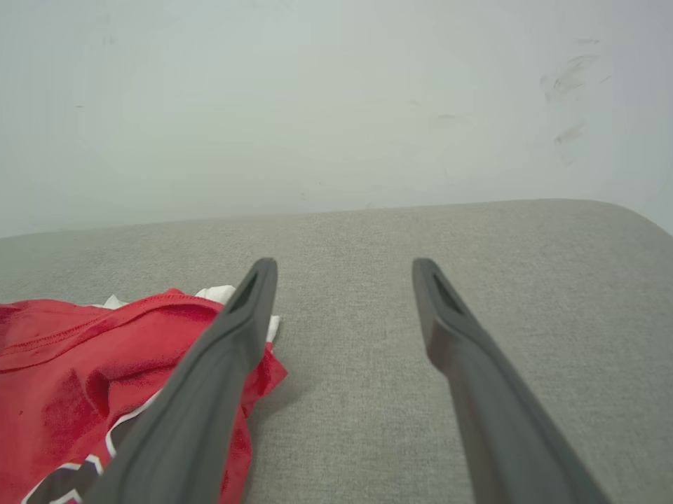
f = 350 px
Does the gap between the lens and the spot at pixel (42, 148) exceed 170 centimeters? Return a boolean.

false

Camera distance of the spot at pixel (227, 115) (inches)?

~23.7 inches

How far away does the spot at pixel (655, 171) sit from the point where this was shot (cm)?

~58.9 centimeters

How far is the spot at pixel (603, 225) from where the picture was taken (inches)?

~15.0 inches

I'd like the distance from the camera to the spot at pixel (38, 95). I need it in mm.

~609 millimeters

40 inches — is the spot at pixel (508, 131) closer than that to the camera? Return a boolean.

true

